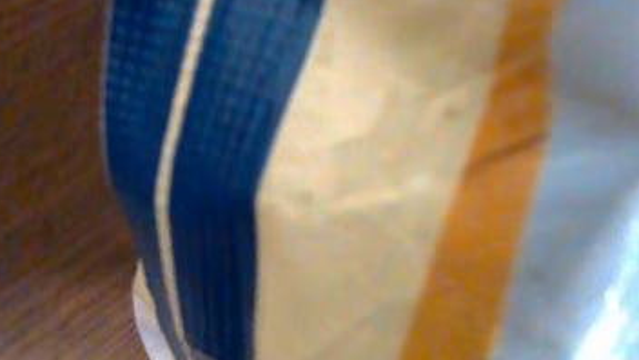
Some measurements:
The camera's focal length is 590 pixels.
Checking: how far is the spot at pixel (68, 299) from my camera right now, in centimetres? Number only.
8.4
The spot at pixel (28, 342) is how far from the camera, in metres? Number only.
0.083
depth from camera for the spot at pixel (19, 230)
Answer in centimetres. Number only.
7.8
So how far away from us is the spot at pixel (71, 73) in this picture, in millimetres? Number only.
78
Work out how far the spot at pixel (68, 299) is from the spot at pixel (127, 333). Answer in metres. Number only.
0.012
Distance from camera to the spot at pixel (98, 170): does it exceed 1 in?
Yes
